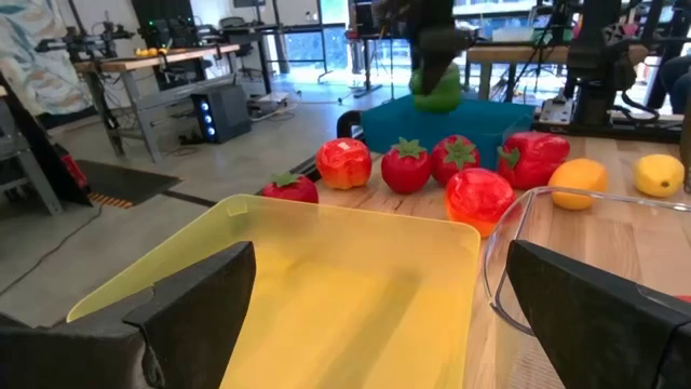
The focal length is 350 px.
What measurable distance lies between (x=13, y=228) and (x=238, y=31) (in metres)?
2.728

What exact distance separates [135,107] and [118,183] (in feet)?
2.120

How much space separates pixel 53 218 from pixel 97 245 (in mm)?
631

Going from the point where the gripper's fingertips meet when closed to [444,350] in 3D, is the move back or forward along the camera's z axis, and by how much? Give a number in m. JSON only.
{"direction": "forward", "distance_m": 0.152}

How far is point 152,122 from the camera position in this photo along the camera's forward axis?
3174mm

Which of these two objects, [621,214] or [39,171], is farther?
[39,171]

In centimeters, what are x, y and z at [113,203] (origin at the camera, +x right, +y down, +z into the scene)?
(-164.6, 4.0, 242.7)

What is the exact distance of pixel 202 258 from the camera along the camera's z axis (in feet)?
1.143

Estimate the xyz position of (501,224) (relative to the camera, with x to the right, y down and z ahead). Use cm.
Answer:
(16.2, 2.8, 37.1)

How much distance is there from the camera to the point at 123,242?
1983 mm

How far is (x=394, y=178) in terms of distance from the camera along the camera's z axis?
461 mm

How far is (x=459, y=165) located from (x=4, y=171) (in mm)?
2973

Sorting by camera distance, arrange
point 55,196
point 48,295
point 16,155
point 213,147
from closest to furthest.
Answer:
point 48,295
point 16,155
point 55,196
point 213,147

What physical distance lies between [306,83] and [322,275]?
528.4 cm

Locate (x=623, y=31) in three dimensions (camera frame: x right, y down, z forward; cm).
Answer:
(43.9, -26.5, 55.3)

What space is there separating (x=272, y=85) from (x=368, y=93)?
1558 mm

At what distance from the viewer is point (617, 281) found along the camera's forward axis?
75 mm

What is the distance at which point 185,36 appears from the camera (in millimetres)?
3330

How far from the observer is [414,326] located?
11.19 inches

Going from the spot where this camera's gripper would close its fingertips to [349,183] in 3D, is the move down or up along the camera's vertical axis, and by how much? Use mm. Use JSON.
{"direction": "up", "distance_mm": 40}

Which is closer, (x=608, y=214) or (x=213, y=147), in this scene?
(x=608, y=214)

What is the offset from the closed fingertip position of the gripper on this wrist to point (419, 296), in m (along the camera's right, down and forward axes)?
(0.053, 0.069, 0.203)

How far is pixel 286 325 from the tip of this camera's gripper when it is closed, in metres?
0.216

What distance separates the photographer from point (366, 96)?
4495 mm

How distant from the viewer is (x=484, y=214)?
1.194ft

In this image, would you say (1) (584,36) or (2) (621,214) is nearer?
(2) (621,214)

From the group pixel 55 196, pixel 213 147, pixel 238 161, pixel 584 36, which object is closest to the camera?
pixel 584 36
